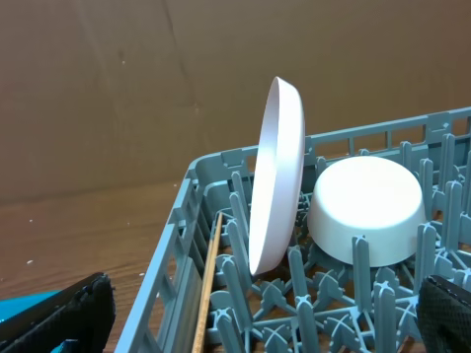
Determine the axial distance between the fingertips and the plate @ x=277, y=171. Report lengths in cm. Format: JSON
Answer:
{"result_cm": 12.7}
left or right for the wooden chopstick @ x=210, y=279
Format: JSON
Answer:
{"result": "left"}
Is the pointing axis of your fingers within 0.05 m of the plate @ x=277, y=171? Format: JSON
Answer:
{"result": true}
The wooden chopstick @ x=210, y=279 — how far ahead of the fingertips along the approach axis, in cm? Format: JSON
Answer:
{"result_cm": 18.1}
